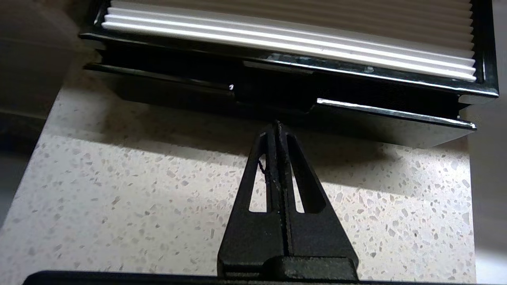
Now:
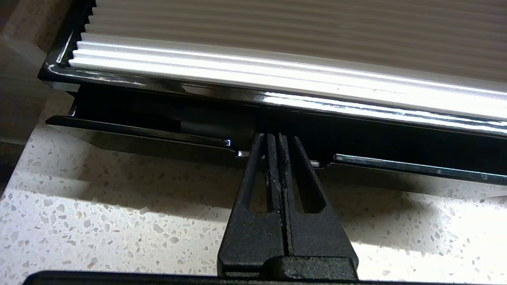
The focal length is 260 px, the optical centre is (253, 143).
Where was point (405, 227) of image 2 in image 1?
[378, 176]
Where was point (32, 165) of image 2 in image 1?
[60, 120]
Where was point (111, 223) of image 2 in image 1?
[130, 169]
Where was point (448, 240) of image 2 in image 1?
[412, 187]
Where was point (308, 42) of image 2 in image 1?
[300, 13]
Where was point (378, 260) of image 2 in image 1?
[354, 201]
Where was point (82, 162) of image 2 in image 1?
[105, 118]
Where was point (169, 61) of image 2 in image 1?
[185, 26]
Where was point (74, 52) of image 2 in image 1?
[106, 16]
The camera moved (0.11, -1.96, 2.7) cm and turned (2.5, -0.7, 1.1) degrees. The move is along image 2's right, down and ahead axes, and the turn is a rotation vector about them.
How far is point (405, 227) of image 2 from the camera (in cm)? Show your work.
In image 1: (378, 176)
Lens distortion: small
Without the rotation = (378, 176) rotated by (-2.5, 0.7, -1.1) degrees = (383, 185)
Disparity in y = 185 - 227 = -42 px
Pixels from centre = 185 - 143 = 42 px
Depth = (focal length * move down - pixels from centre * move ahead) / disparity = (260 * (-1.96) - 42 * 2.7) / (-42) = (-509.6 - 113.4) / (-42) = -623 / (-42) = 14.8 cm
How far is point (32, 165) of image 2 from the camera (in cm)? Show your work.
In image 1: (60, 120)
Lens distortion: small
Without the rotation = (60, 120) rotated by (-2.5, 0.7, -1.1) degrees = (65, 135)
Disparity in x = 65 - 32 = 33 px
Pixels from centre = 65 - 253 = -188 px
Depth = (focal length * move right - pixels from centre * move ahead) / disparity = (260 * 0.11 - (-188) * 2.7) / 33 = (28.6 - (-507.6)) / 33 = 536.2 / 33 = 16.2 cm
